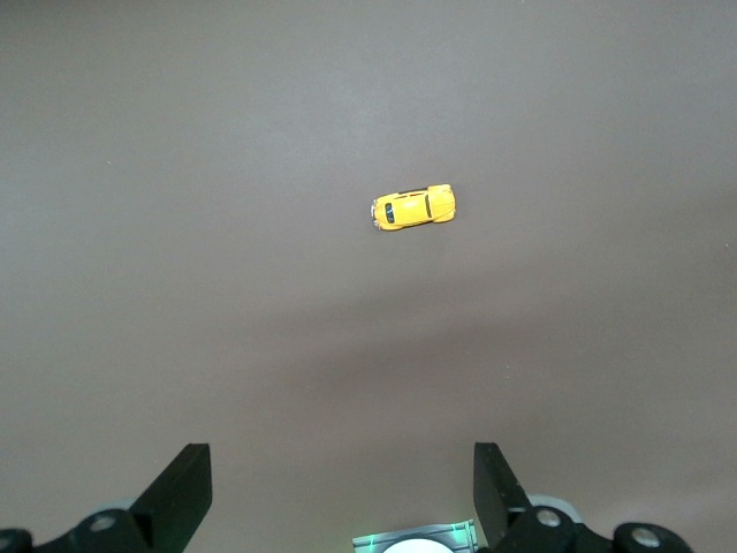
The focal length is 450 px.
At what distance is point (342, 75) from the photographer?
0.57 meters

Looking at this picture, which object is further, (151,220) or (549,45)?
(151,220)

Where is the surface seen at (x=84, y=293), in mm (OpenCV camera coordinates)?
(-408, 17, 628)

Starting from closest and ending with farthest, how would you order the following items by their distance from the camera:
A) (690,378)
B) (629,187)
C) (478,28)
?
(478,28) → (629,187) → (690,378)

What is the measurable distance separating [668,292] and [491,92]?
368 mm

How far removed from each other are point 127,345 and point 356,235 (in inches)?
14.54

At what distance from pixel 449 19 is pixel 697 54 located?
0.31 m

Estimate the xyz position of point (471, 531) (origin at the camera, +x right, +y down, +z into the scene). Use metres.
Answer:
(0.157, 0.394, 0.697)

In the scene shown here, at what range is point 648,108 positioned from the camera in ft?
1.86

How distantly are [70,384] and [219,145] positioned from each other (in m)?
0.42

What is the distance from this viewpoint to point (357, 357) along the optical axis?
2.106ft

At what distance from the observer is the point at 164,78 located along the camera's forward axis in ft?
1.87

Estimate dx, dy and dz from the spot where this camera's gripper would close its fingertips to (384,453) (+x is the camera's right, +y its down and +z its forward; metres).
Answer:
(0.028, 0.197, 0.508)

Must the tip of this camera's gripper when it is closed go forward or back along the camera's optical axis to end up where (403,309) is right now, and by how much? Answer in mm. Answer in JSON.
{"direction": "forward", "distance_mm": 463}

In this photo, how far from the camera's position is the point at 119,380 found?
654 mm

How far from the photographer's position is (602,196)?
23.31 inches

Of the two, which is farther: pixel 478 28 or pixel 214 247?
pixel 214 247

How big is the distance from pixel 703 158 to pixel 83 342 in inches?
35.10

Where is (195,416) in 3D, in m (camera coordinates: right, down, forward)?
(-0.265, 0.202, 0.665)

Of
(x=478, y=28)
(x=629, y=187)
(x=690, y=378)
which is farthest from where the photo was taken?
(x=690, y=378)

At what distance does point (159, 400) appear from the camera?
660mm

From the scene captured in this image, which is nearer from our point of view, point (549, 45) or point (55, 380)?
point (549, 45)

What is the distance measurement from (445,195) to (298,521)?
1.794 feet

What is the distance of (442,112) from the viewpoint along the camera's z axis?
0.57 m

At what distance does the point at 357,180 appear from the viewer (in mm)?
592

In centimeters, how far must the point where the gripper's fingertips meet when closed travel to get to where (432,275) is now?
46.8

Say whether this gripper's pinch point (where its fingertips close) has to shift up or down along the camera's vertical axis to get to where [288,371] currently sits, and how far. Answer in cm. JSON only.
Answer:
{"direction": "down", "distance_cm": 6.8}
